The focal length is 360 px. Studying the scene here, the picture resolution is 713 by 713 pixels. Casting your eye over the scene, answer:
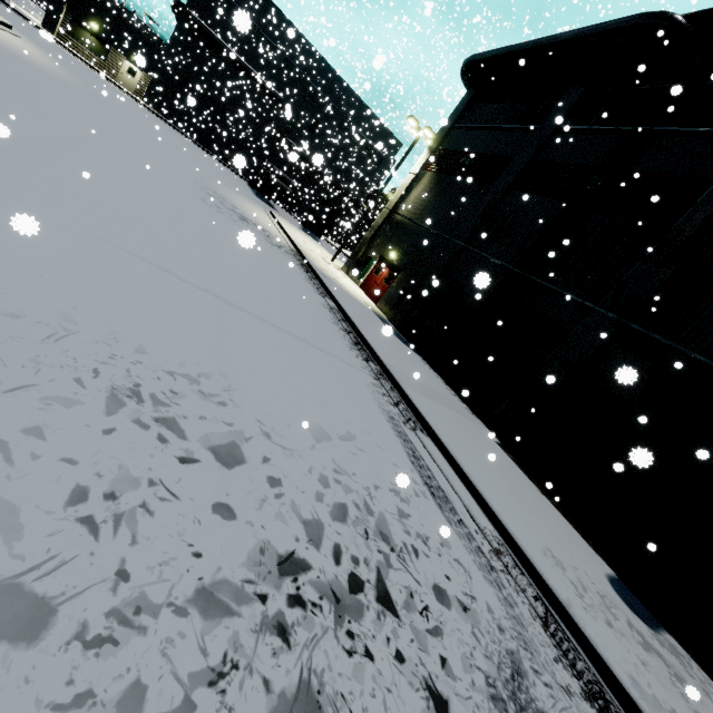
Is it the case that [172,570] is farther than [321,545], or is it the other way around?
[321,545]

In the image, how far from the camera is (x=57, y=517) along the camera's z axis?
2.20 meters

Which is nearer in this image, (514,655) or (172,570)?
(172,570)

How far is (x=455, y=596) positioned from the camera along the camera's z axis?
13.1ft

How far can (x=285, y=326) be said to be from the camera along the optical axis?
7.95 meters

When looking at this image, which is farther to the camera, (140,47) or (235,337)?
(140,47)

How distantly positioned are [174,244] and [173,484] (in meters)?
6.39

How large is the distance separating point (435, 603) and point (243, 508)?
89.4 inches

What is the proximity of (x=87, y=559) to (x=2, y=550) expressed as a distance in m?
0.40

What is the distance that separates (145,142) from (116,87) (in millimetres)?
23701

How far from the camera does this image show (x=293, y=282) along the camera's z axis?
1238cm

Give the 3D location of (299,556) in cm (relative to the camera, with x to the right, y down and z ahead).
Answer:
(-50, 175, 312)

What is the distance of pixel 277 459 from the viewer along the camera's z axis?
401cm

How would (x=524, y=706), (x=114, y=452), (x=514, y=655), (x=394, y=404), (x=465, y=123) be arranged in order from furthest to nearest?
(x=465, y=123)
(x=394, y=404)
(x=514, y=655)
(x=524, y=706)
(x=114, y=452)

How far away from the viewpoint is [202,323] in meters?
5.54

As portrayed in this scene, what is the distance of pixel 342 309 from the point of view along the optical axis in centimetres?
1289

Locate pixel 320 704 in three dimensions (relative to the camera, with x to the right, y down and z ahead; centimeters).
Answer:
(-23, 222, 228)

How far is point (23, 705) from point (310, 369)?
17.9ft

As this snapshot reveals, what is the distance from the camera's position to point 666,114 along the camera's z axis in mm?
11820

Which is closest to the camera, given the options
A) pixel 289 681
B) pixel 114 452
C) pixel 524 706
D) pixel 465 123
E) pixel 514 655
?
pixel 289 681

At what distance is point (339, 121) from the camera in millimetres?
41719

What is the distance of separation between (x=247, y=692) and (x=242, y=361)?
392cm

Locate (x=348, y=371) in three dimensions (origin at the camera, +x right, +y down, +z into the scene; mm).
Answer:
(-192, 346, 8211)
